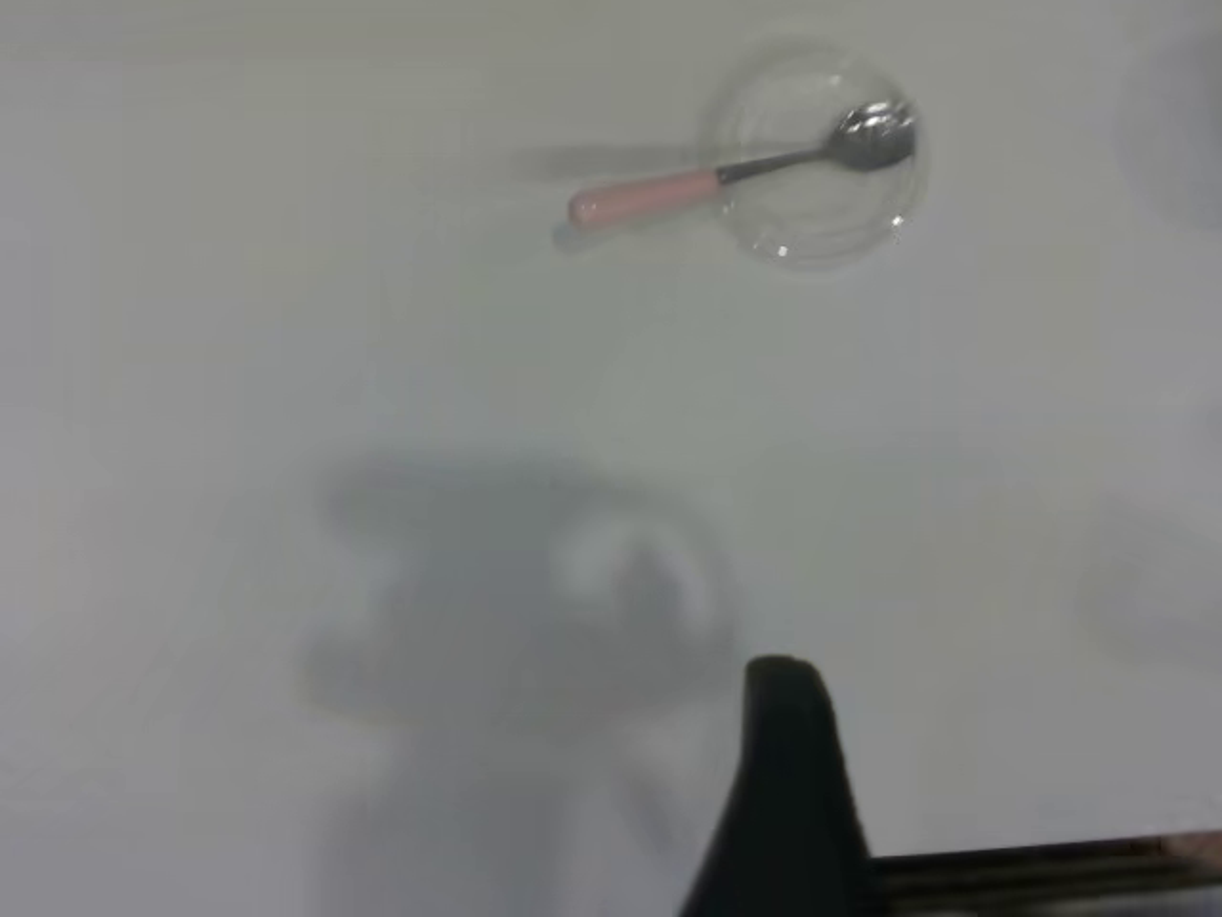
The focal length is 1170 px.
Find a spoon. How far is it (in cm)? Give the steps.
Position in the image: (871, 138)
Opposite edges: (579, 227), (915, 124)
Apparent size = √((915 − 579)² + (227 − 124)²) = 351 px
True size ≈ 14.3 cm
Distance from the camera = focal length × true size ÷ apparent size = 1170 × 14.3 ÷ 351 = 47.7 cm
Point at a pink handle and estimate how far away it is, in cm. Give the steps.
Position in the image: (596, 209)
Opposite edges: (570, 215), (716, 178)
Apparent size = √((716 − 570)² + (215 − 178)²) = 151 px
True size ≈ 6.2 cm
Distance from the camera = focal length × true size ÷ apparent size = 1170 × 6.2 ÷ 151 = 48.0 cm
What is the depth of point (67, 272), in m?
0.451
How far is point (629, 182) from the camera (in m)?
0.466
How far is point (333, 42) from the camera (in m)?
0.463
